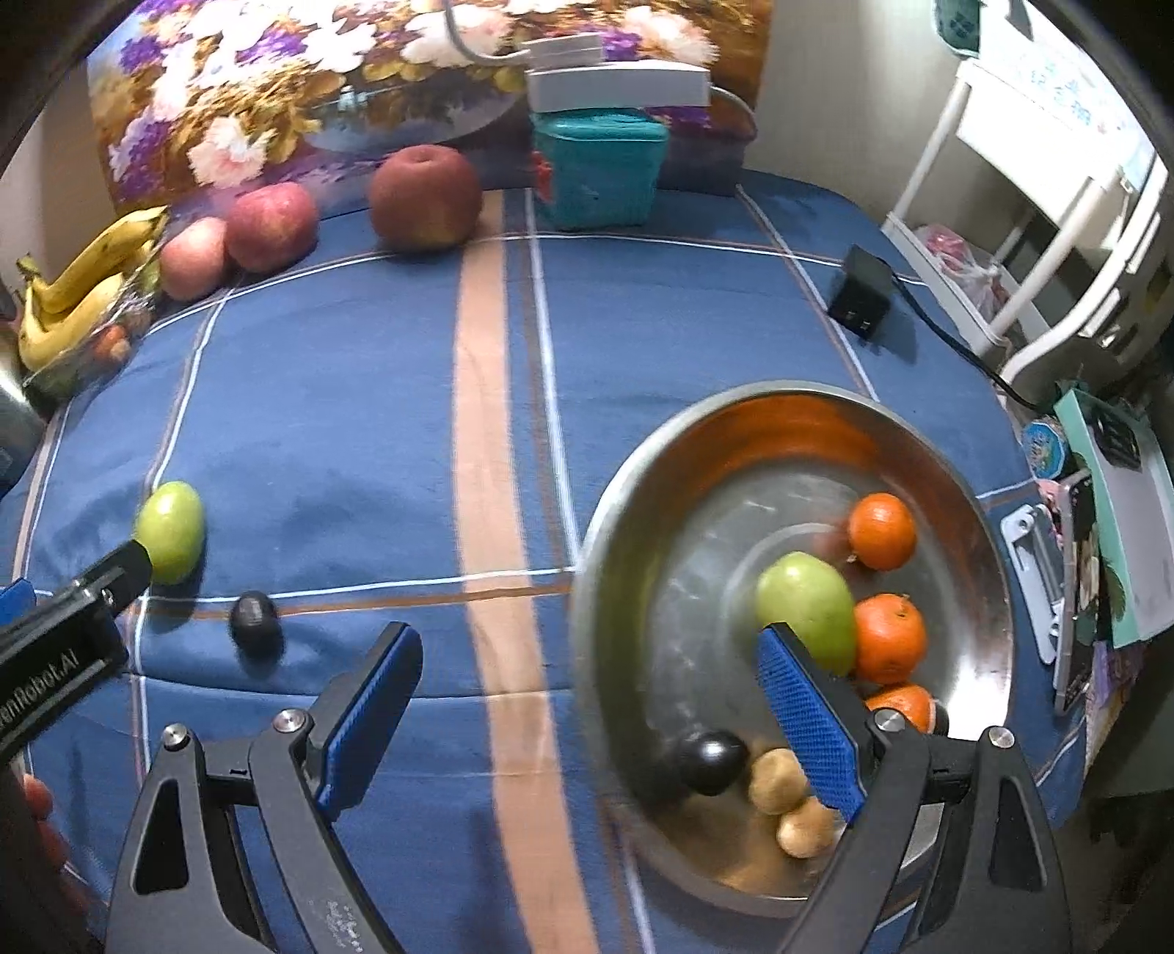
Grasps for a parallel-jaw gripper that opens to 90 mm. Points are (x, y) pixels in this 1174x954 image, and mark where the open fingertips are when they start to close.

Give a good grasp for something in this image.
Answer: [[806, 530], [922, 547]]

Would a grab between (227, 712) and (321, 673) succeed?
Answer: No

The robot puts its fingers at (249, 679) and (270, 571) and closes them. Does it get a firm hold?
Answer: Yes

